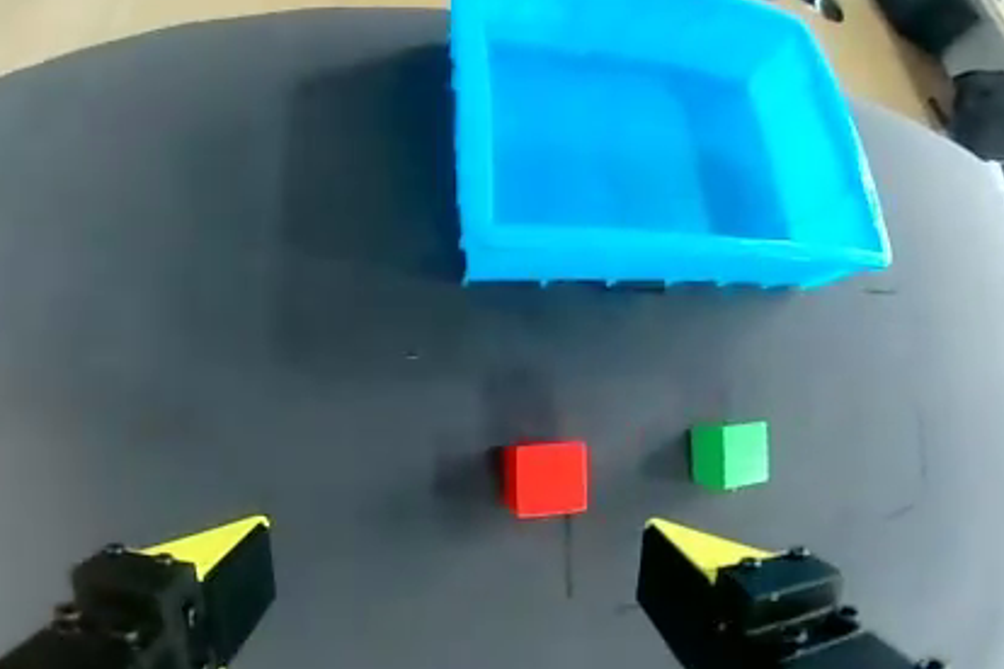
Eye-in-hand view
To centre the green cube near (728,456), which direction would be productive to pan, left or right? -> right
On a mirror-reversed display of this view, which side of the green cube near (728,456) would the red cube near (544,473) show up on, right or left? -> right
